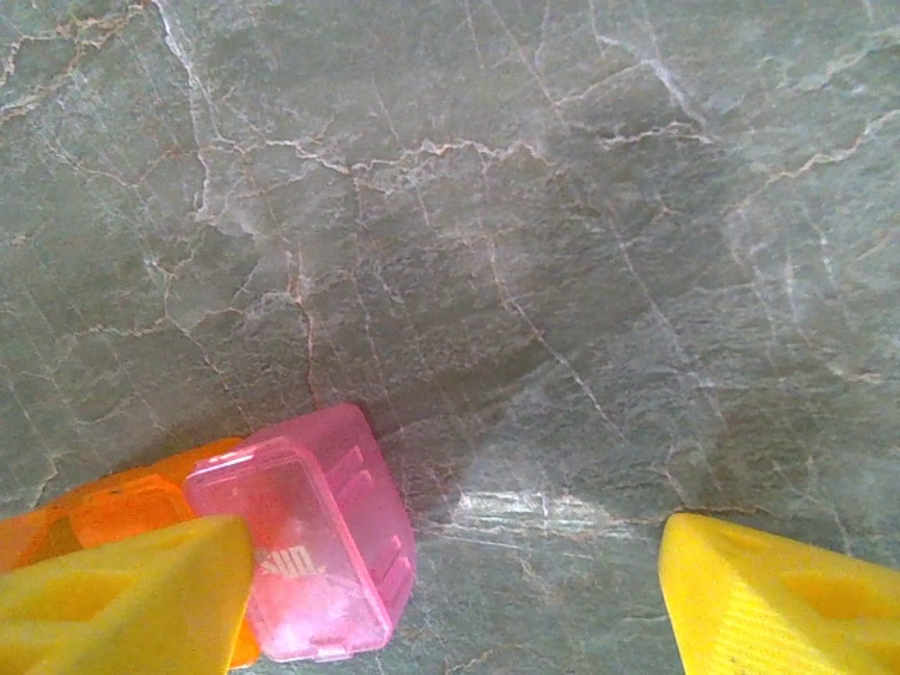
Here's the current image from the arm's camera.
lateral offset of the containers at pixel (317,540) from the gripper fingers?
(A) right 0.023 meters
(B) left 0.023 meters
(B)
